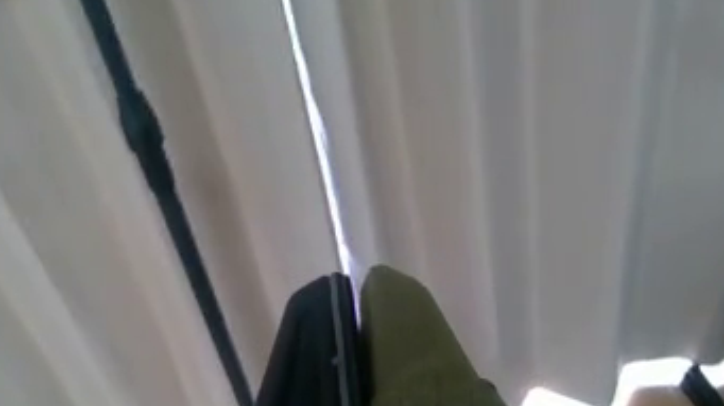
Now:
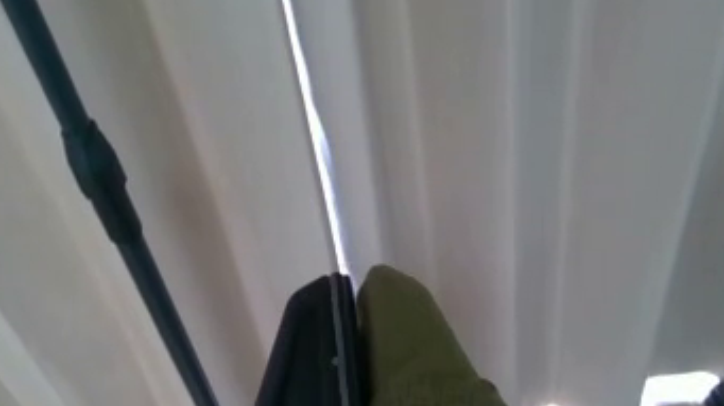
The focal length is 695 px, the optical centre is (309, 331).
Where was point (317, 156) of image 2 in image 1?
[318, 148]
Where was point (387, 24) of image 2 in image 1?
[370, 32]
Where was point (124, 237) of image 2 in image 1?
[161, 186]
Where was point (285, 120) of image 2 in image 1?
[290, 111]
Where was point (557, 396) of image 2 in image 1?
[541, 379]
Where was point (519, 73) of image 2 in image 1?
[478, 70]
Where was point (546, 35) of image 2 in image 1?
[499, 39]
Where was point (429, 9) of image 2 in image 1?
[404, 20]
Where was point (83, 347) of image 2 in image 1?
[119, 322]
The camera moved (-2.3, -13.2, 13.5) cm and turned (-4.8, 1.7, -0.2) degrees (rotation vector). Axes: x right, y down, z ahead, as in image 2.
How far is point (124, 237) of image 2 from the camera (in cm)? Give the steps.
Same point in image 1: (161, 186)
Lens distortion: small
Without the rotation = (161, 186) rotated by (4.8, -1.7, 0.2) degrees = (136, 122)
Parallax in y = 122 - 237 = -115 px
Pixels from centre = 122 - 331 = -209 px
Depth = (focal length * move down - pixels from centre * move ahead) / parallax = (695 * (-13.2) - (-209) * 13.5) / (-115) = (-9174 - (-2821.5)) / (-115) = -6352.5 / (-115) = 55.2 cm
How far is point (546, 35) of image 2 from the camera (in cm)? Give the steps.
Same point in image 1: (499, 39)
Lens distortion: small
Without the rotation = (499, 39) rotated by (4.8, -1.7, 0.2) degrees = (485, -29)
Parallax in y = -29 - 35 = -64 px
Pixels from centre = -29 - 331 = -360 px
Depth = (focal length * move down - pixels from centre * move ahead) / parallax = (695 * (-13.2) - (-360) * 13.5) / (-64) = (-9174 - (-4860)) / (-64) = -4314 / (-64) = 67.4 cm
